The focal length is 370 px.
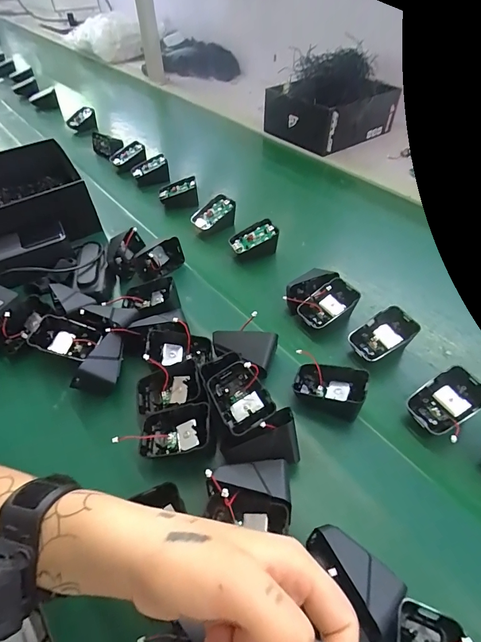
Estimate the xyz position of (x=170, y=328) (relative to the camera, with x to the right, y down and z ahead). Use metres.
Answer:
(-0.077, 0.008, 0.405)

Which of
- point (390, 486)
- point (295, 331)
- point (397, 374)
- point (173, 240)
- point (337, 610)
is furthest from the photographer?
point (173, 240)

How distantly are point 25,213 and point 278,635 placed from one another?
0.56m

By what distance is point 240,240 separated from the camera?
0.54 metres

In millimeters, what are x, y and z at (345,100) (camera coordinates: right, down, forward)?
(219, -460, 768)

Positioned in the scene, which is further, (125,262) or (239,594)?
(125,262)

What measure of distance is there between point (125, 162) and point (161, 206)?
0.15m

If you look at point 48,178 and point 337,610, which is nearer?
point 337,610

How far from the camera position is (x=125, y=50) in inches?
56.70

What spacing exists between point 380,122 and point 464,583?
0.88 meters

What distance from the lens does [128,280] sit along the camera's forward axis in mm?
508

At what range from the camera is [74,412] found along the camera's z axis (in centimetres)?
38.3

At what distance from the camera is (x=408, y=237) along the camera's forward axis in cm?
73.7

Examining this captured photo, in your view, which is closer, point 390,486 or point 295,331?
point 390,486

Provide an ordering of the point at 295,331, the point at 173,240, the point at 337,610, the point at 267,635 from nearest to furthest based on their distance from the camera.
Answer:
the point at 267,635, the point at 337,610, the point at 295,331, the point at 173,240

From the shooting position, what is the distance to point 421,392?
1.188ft

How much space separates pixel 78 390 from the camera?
15.17 inches

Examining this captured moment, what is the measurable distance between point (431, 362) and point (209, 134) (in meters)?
1.03

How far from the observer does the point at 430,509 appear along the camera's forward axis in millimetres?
319

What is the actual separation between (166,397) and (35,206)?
34.9cm

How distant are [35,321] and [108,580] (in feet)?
1.08

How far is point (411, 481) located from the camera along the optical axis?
1.097 feet

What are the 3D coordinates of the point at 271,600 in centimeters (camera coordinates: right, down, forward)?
(1.3, 11.5, 15.2)
